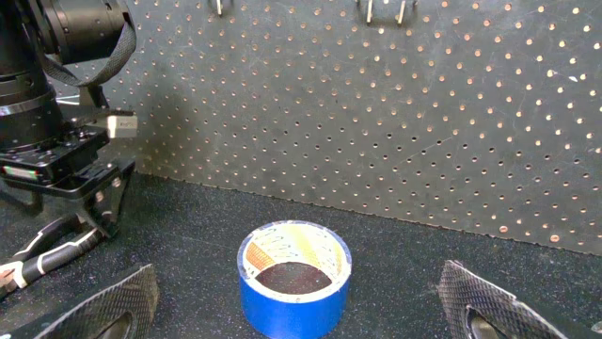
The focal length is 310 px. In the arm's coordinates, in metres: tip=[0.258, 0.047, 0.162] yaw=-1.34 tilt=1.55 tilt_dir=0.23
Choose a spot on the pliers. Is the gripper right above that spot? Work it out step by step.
Pliers: pixel (36, 259)
Going straight down, the gripper lands: below the image
Offset right in the image ≈ -0.238 m
Offset up in the image ≈ 0.128 m
Image right, in the arm's axes = (cos(yaw), sin(yaw)) = (cos(-1.34), sin(-1.34)) = (0.229, -0.973)
Image up, in the arm's axes = (-sin(yaw), cos(yaw)) = (0.973, 0.229)
Move = offset right × image right + offset up × image up = -0.238 × (0.229, -0.973) + 0.128 × (0.973, 0.229) = (0.070, 0.261) m
Target = tip + move = (0.258, 0.047) + (0.070, 0.261) = (0.328, 0.308) m
Length of the move = √(0.070² + 0.261²) = 0.270 m
Lined up (within 0.02 m)? 0.270 ≥ 0.02, so no
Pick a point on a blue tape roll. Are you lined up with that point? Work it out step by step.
Blue tape roll: pixel (287, 315)
Going straight down, the gripper lands: below the image
Offset right in the image ≈ -0.004 m
Offset up in the image ≈ 0.070 m
Image right, in the arm's axes = (cos(yaw), sin(yaw)) = (cos(-1.34), sin(-1.34)) = (0.229, -0.973)
Image up, in the arm's axes = (-sin(yaw), cos(yaw)) = (0.973, 0.229)
Move = offset right × image right + offset up × image up = -0.004 × (0.229, -0.973) + 0.070 × (0.973, 0.229) = (0.067, 0.020) m
Target = tip + move = (0.258, 0.047) + (0.067, 0.020) = (0.325, 0.067) m
Length of the move = √(0.067² + 0.020²) = 0.070 m
Lined up (within 0.02 m)? 0.070 ≥ 0.02, so no
